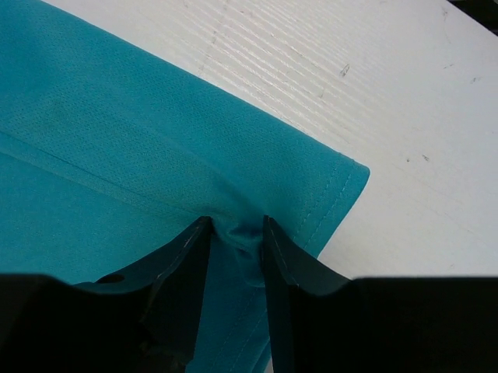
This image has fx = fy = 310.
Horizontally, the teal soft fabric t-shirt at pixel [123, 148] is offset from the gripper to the left.
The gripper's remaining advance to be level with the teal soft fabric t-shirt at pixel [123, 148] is 0.024 m.
